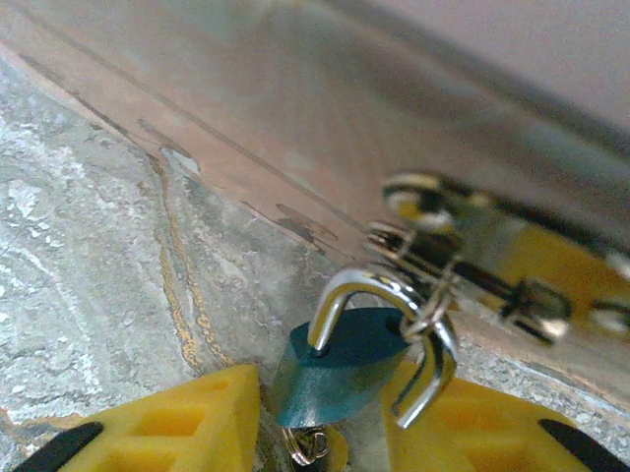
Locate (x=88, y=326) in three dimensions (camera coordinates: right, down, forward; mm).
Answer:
(-59, 24, 99)

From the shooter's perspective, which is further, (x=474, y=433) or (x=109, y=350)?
(x=109, y=350)

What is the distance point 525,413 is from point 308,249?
6.0 centimetres

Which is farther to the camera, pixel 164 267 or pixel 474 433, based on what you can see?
pixel 164 267

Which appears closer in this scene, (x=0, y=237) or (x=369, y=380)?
(x=369, y=380)

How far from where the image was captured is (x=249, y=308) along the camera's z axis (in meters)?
0.101

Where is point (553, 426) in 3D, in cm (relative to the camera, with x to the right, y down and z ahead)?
(3.9, 3.1, 6.2)

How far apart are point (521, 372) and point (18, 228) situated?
14.0 centimetres

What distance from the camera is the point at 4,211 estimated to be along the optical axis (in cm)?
10.5

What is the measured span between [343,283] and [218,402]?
0.111ft

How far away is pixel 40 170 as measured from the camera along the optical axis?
0.108 meters

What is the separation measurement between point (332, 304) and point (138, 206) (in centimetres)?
6.9

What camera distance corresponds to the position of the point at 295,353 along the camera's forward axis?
0.230 feet

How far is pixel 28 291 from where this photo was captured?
0.101 m

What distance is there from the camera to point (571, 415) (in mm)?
96

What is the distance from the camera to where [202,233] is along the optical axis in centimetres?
10.4

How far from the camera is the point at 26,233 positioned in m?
0.104
